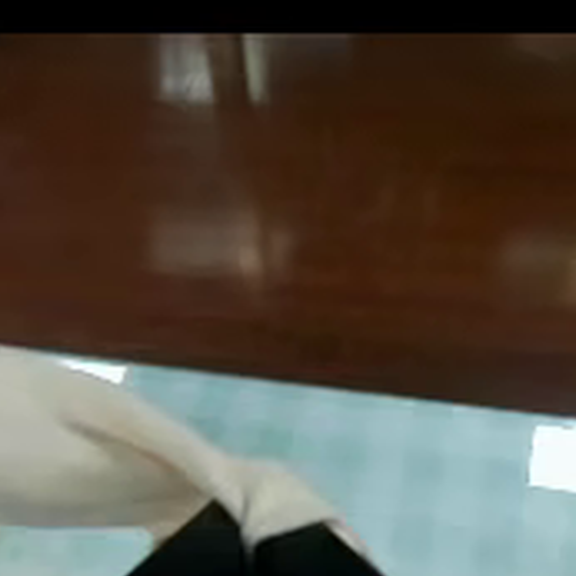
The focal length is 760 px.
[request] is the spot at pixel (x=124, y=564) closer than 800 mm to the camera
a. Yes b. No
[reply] a. Yes
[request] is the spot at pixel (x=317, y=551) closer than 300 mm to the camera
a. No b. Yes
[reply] b. Yes
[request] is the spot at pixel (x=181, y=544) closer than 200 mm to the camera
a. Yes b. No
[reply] a. Yes
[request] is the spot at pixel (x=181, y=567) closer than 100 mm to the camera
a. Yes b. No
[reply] b. No
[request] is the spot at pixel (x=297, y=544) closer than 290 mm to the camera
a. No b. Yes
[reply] b. Yes
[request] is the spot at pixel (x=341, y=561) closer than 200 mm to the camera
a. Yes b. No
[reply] a. Yes
